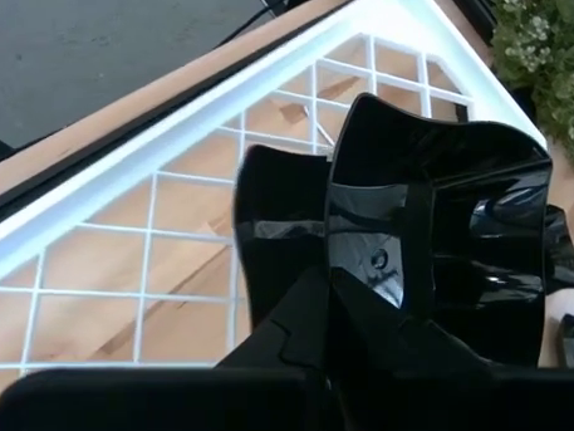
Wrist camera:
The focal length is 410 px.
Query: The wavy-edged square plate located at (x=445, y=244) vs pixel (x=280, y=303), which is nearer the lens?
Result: pixel (x=280, y=303)
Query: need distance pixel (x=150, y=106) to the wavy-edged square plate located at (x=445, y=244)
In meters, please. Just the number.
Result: 0.255
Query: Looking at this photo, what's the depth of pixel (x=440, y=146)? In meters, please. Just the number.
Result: 0.136
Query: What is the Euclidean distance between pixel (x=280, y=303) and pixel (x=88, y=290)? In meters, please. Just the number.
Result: 0.235
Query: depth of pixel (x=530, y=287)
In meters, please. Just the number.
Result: 0.137
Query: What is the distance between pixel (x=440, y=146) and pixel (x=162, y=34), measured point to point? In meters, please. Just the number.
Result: 1.325
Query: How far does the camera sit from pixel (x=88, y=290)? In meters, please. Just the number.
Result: 0.273
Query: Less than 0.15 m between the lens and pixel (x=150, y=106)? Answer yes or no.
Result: no
